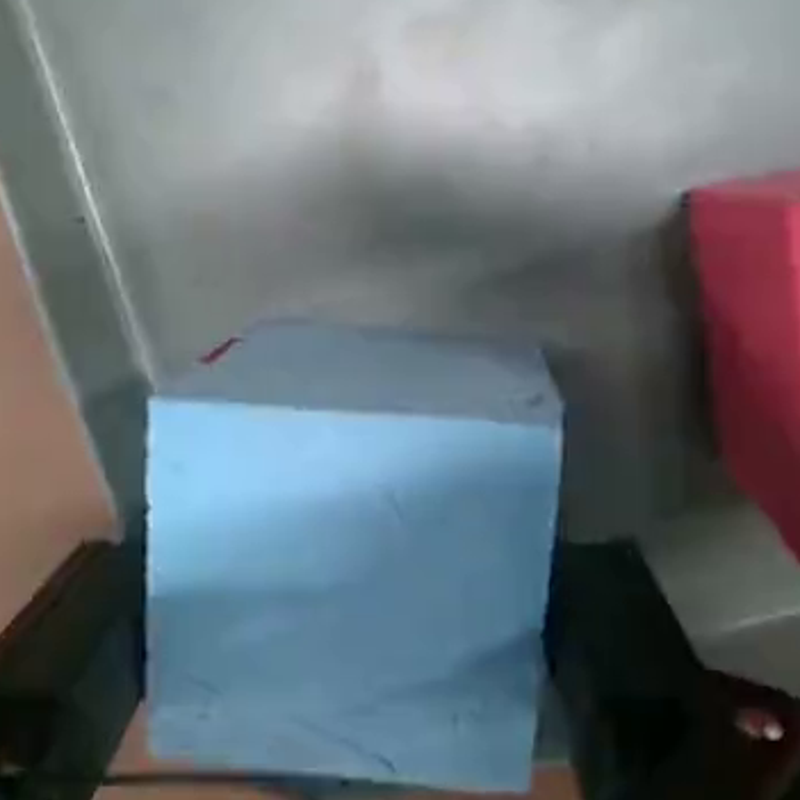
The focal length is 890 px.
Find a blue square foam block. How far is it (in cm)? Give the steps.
Location: (354, 482)
Endpoints: (150, 536), (547, 571)
Span in pixels = √((547 - 150)² + (571 - 536)²) = 399 px
Physical span ≈ 5.5 cm
Distance = focal length × physical span / span in pixels = 890 × 5.5 / 399 = 12.3 cm
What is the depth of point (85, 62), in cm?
18.4
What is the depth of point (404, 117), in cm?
18.2
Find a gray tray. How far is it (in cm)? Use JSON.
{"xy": [338, 23], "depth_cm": 18.0}
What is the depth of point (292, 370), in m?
0.141
